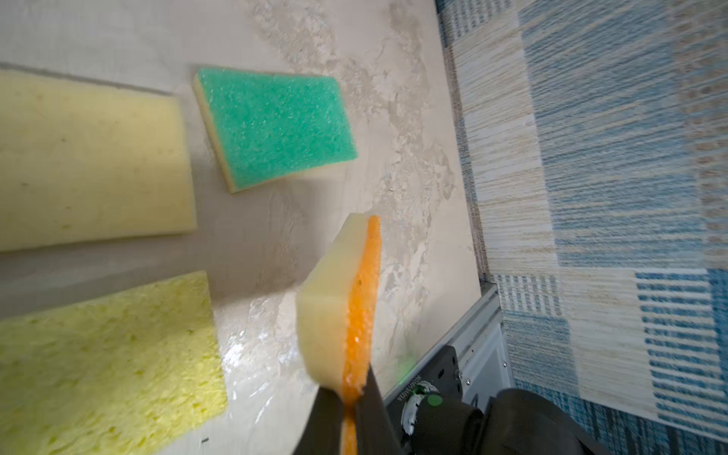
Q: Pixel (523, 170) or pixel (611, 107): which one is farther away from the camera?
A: pixel (523, 170)
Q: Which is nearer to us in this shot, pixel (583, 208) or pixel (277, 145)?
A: pixel (277, 145)
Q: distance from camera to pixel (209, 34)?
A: roughly 18.2 cm
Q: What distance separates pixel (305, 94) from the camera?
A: roughly 21.7 cm
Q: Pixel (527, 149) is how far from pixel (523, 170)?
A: roughly 3.4 cm
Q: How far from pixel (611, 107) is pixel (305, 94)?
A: roughly 43.6 cm
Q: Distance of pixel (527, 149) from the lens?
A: roughly 44.2 cm
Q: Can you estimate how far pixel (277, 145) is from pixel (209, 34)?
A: roughly 8.4 cm
